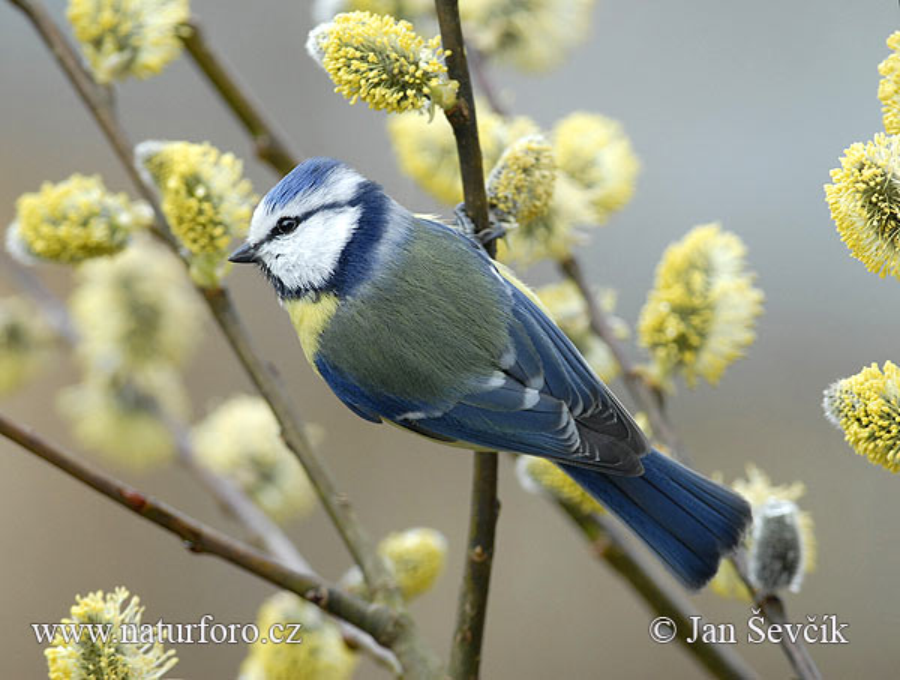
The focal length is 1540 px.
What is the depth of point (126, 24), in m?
0.273
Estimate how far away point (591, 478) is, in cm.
28.0
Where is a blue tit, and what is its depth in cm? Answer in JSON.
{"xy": [465, 356], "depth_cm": 27.4}
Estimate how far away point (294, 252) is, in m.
0.286
